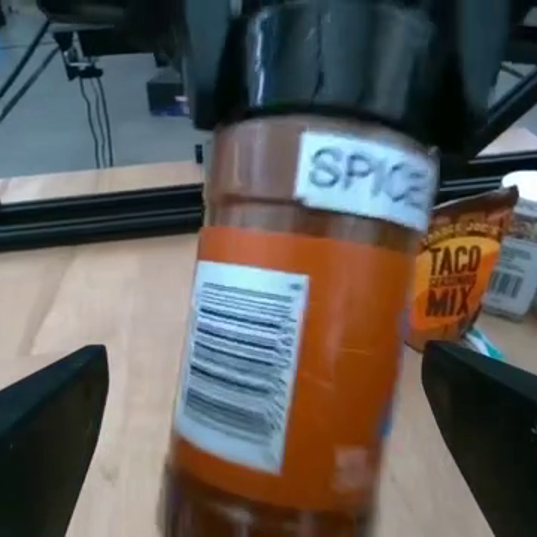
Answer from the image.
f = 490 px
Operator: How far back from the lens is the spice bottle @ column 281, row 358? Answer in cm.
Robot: 7.7
